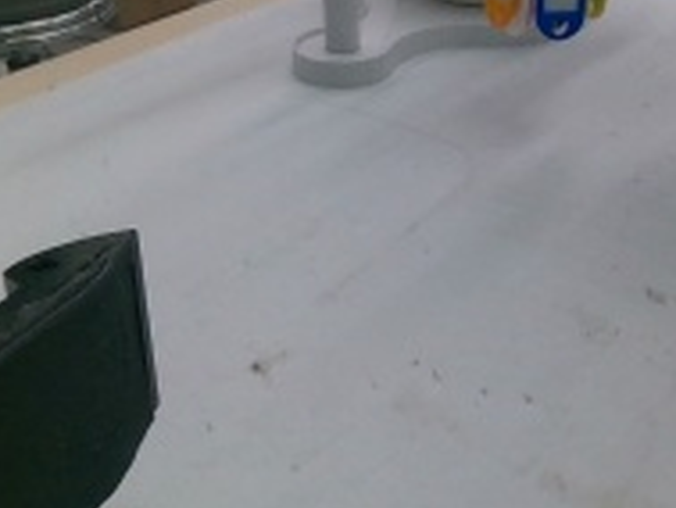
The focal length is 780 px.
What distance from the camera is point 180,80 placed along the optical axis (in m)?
0.46

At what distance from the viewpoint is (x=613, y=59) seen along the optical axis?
1.500ft

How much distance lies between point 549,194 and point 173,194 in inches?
6.57

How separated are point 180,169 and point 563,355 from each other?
0.20 m

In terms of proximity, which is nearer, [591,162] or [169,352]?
[169,352]

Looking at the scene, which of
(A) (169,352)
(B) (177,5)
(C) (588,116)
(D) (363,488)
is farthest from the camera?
(B) (177,5)

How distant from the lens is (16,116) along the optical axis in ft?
1.40

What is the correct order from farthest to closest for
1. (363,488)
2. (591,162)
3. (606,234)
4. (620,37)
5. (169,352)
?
(620,37), (591,162), (606,234), (169,352), (363,488)

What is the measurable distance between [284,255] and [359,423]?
0.305 ft

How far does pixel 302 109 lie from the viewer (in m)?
0.42

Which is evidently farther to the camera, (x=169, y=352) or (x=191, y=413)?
(x=169, y=352)

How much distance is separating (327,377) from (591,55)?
0.31m

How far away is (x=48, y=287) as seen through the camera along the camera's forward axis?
80 millimetres

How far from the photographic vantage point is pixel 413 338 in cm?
27.2

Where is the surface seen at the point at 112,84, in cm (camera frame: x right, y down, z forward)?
(-12.4, -9.6, 45.2)

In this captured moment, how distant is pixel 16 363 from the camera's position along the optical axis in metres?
0.07

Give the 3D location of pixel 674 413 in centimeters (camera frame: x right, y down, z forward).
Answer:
(10.6, 5.1, 23.6)

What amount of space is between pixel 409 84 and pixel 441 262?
0.17 metres

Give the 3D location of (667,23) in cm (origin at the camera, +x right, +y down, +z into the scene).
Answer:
(22.7, -16.0, 50.6)

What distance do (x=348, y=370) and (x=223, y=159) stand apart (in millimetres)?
156

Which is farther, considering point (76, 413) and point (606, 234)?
point (606, 234)

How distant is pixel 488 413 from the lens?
9.54 inches

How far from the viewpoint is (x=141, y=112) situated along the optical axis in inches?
16.69
